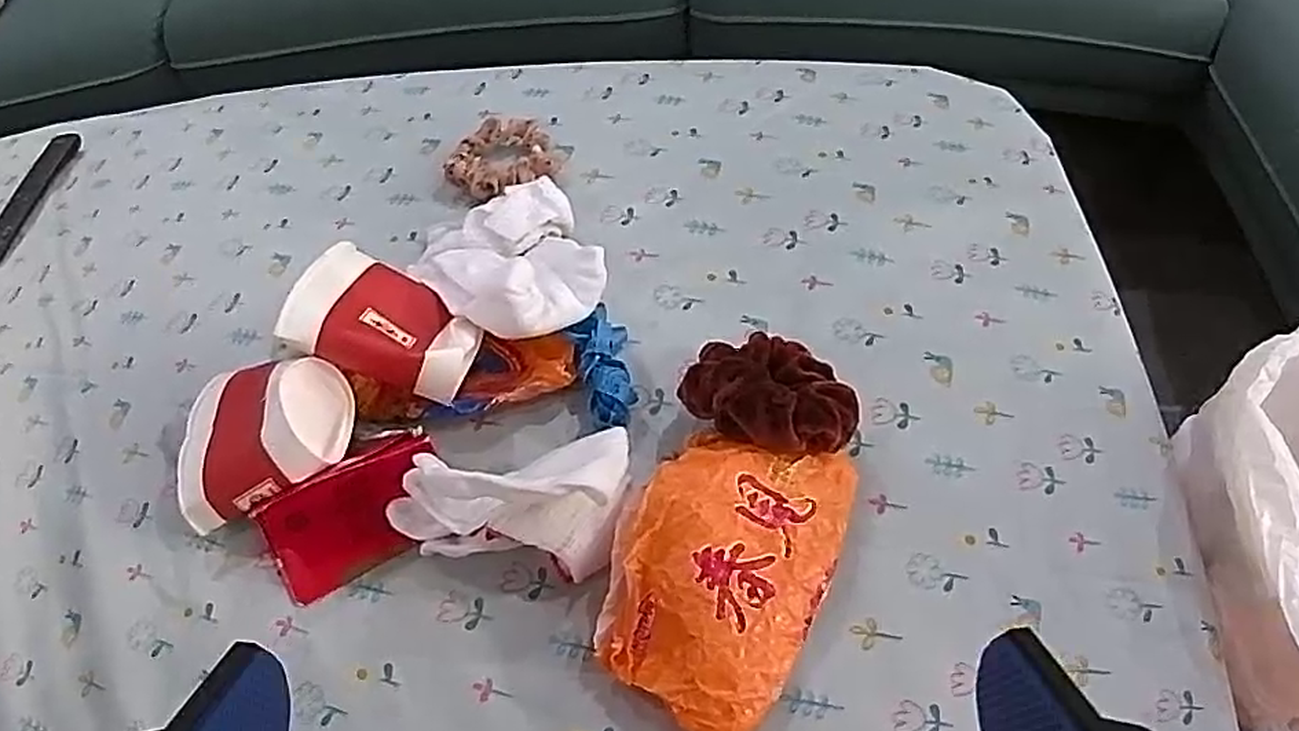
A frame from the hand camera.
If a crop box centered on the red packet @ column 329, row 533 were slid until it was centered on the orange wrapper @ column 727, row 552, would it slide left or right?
Right.
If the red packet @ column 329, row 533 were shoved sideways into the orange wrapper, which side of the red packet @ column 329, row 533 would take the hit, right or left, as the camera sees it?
Right.
